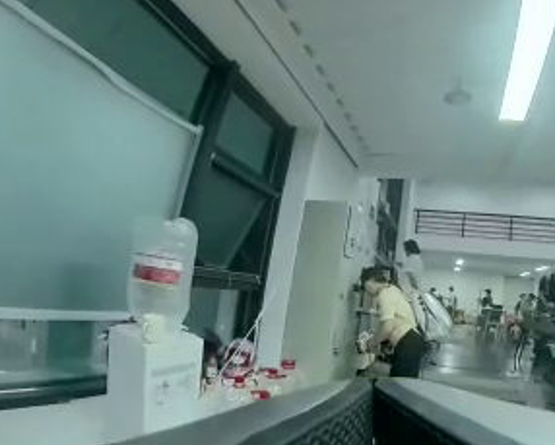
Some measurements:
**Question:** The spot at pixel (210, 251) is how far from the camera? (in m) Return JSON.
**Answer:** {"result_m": 2.298}

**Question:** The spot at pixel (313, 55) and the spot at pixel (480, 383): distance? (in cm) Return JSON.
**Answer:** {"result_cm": 330.9}

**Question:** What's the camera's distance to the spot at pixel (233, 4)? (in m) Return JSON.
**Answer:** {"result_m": 1.563}

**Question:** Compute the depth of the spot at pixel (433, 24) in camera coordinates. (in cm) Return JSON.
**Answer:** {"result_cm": 147.7}

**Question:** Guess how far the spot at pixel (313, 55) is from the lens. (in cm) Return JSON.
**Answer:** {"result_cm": 214.9}

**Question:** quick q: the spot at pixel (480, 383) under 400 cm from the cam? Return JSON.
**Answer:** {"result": true}

